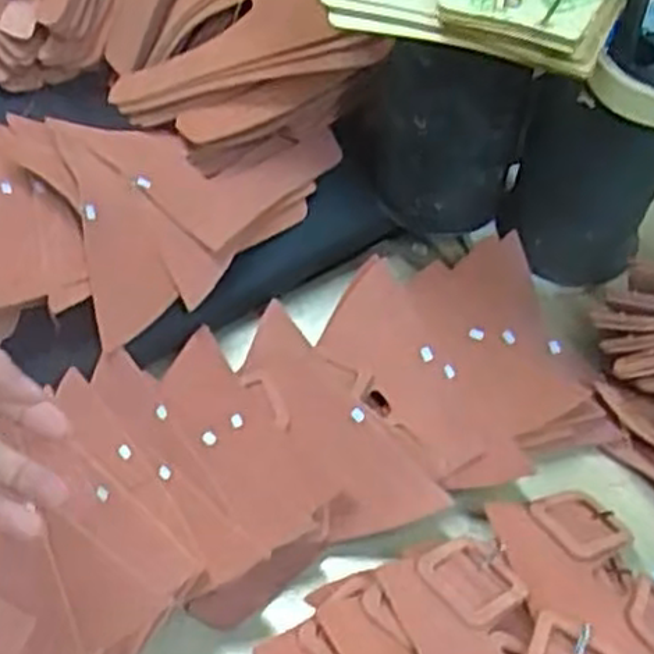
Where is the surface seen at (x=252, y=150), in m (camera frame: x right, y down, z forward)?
(-0.053, -0.124, 0.665)

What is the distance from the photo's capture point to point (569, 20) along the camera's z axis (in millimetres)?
480

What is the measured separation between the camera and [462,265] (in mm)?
644

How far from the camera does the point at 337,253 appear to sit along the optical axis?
2.197 feet

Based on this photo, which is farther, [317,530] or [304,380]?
[304,380]

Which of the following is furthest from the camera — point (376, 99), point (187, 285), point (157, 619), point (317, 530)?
point (376, 99)

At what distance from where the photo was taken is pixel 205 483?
1.719 ft

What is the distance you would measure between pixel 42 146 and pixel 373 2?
244 mm

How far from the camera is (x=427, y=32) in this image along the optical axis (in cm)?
49.7

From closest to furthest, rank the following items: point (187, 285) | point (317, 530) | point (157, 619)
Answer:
point (157, 619), point (317, 530), point (187, 285)

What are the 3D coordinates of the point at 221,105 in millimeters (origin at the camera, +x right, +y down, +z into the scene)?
(-72, -153, 646)

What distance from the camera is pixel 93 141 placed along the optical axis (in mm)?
629

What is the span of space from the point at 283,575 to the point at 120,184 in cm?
25.9

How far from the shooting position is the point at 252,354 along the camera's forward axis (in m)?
0.611

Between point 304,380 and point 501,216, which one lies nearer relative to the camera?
point 304,380

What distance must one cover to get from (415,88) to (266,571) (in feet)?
0.967

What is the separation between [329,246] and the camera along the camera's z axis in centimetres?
66.6

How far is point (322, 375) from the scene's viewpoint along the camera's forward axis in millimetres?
597

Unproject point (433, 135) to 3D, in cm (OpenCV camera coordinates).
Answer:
(6.7, -12.0, 58.9)

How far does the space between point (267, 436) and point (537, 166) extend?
9.74 inches

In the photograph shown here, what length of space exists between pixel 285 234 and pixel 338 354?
9.9 centimetres

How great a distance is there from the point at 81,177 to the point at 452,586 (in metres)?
0.326

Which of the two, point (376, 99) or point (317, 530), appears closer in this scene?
point (317, 530)
